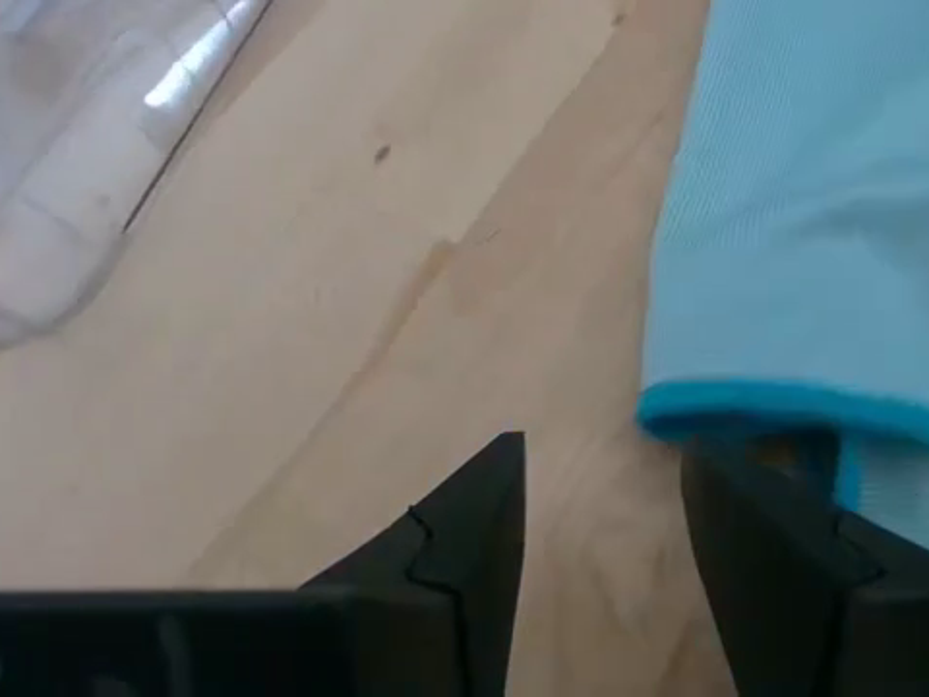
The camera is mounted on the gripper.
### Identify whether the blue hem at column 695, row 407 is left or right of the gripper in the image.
right

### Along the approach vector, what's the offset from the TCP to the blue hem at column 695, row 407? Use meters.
0.03

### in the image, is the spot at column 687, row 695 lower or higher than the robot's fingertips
lower

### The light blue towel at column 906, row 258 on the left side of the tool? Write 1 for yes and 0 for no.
0

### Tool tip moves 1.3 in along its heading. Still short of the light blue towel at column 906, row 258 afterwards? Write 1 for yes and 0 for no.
1

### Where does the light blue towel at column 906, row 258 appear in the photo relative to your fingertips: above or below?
above

